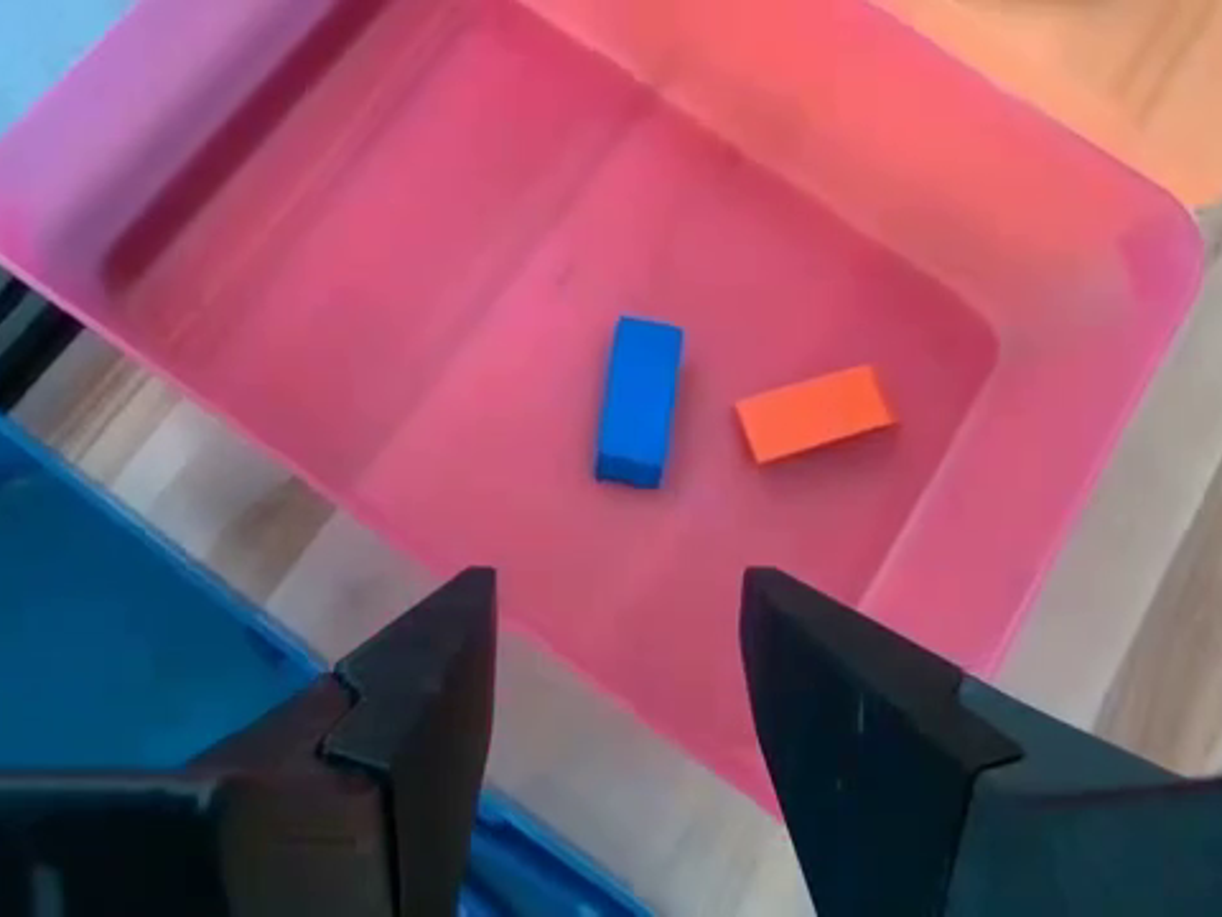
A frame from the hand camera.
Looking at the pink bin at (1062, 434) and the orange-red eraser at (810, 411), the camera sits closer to the pink bin.
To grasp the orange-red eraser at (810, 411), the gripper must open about 0.021 m.
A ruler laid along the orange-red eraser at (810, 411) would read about 0.045 m.
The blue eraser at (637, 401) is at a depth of 0.245 m.
